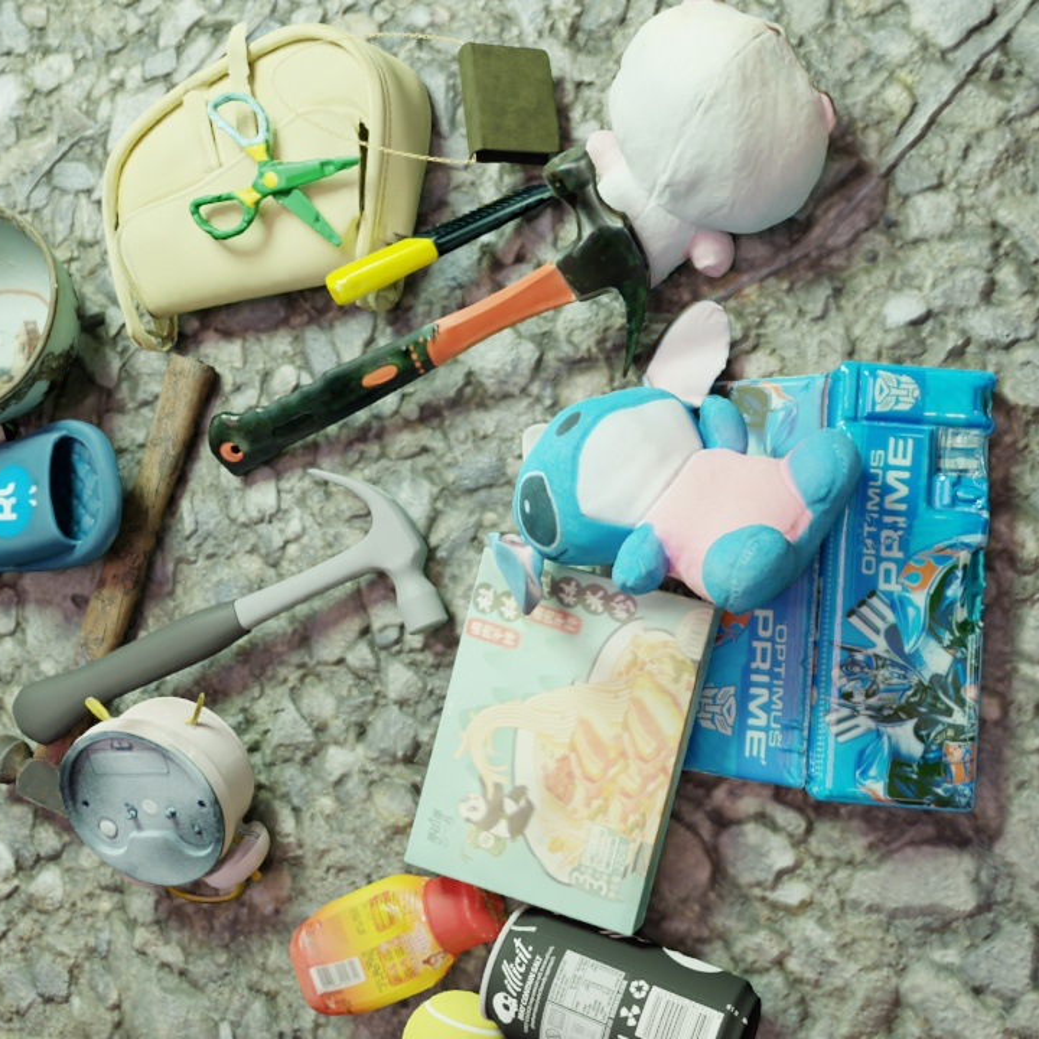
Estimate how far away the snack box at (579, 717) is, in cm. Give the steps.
Opposite edges: (604, 575), (523, 903)
Actual size across the line of sight ≈ 19.8 cm
Size in pixels = sqrt((604 - 523)^2 + (903 - 575)^2) = 338 px
Focal length ≈ 1320 px
Distance from the camera = focal length * actual size / size in pixels = 1320 * 19.8 / 338 = 77.3 cm
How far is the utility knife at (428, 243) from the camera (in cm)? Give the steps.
Opposite edges: (328, 292), (553, 190)
Actual size across the line of sight ≈ 15.7 cm
Size in pixels = sqrt((553 - 328)^2 + (292 - 190)^2) = 247 px
Distance from the camera = focal length * actual size / size in pixels = 1320 * 15.7 / 247 = 83.9 cm
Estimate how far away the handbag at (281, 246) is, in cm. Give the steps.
Opposite edges: (100, 186), (422, 186)
Actual size across the line of sight ≈ 21.6 cm
Size in pixels = 422 - 100 = 322 px
Distance from the camera = focal length * actual size / size in pixels = 1320 * 21.6 / 322 = 88.5 cm
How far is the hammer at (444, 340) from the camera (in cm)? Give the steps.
Opposite edges: (218, 460), (636, 231)
Actual size across the line of sight ≈ 30.2 cm
Size in pixels = sqrt((636 - 218)^2 + (460 - 231)^2) = 477 px
Distance from the camera = focal length * actual size / size in pixels = 1320 * 30.2 / 477 = 83.6 cm
